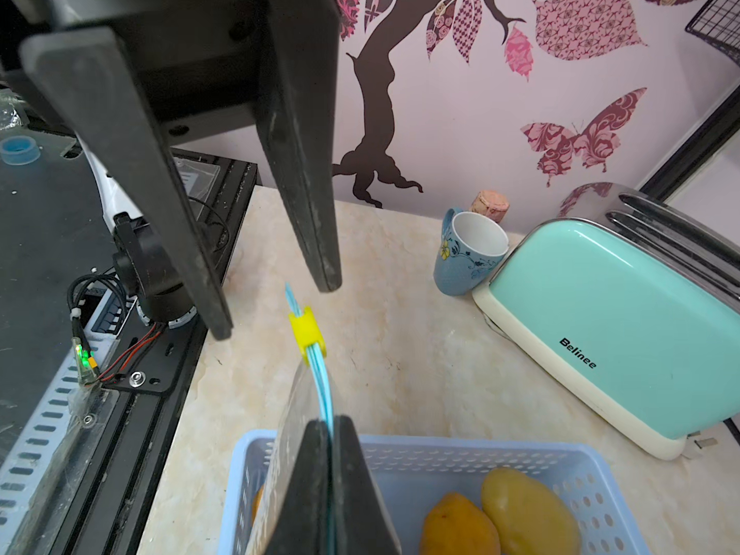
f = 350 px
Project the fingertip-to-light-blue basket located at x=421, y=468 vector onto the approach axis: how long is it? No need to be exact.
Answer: 15 cm ahead.
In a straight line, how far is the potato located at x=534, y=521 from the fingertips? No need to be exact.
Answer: Something like 33 cm.
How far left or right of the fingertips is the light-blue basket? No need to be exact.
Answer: Looks like 9 cm to the right.
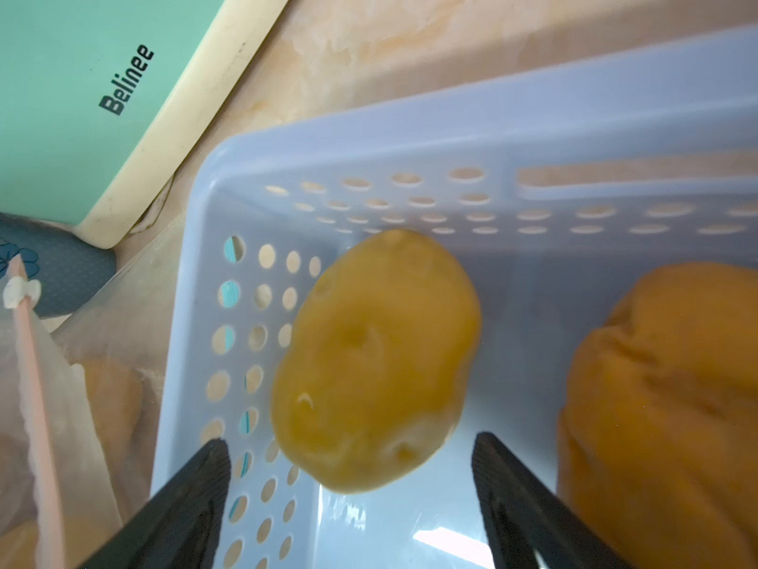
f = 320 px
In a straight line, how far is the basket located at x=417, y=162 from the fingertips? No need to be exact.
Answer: Something like 8 cm.
